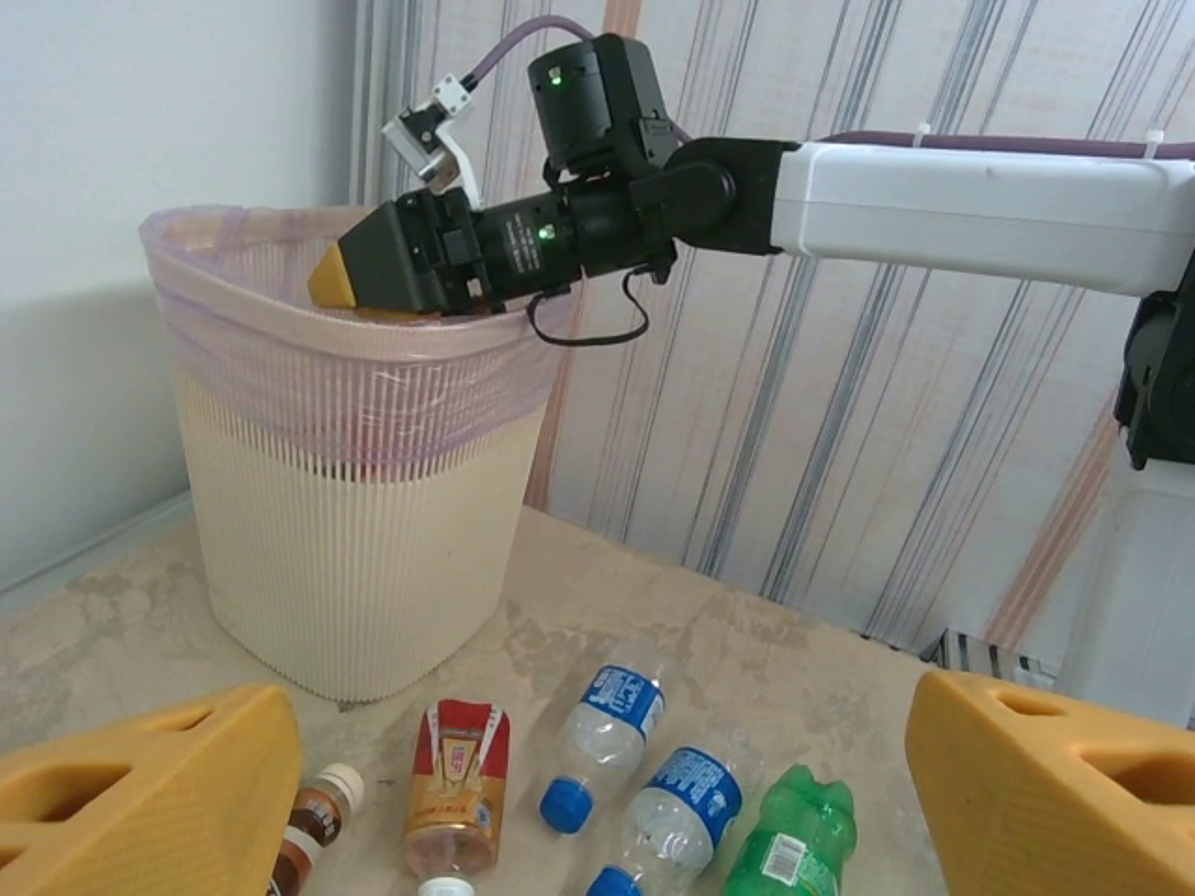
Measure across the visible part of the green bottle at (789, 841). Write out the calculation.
True size ≈ 5.4 cm
Opposite edges: (756, 827), (843, 865)
Apparent size = √((843 − 756)² + (865 − 827)²) = 95 px
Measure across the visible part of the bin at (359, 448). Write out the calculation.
True size ≈ 24.6 cm
Opposite edges: (189, 470), (543, 403)
Apparent size = √((543 − 189)² + (470 − 403)²) = 360 px
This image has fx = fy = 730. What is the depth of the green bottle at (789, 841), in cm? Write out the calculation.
Distance from the camera = focal length × true size / apparent size = 730 × 5.4 / 95 = 41.5 cm
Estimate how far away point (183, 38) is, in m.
0.624
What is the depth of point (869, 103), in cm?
62.0
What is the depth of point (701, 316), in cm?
73.7
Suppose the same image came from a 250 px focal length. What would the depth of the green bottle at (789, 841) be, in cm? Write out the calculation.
Distance from the camera = focal length × true size / apparent size = 250 × 5.4 / 95 = 14.2 cm
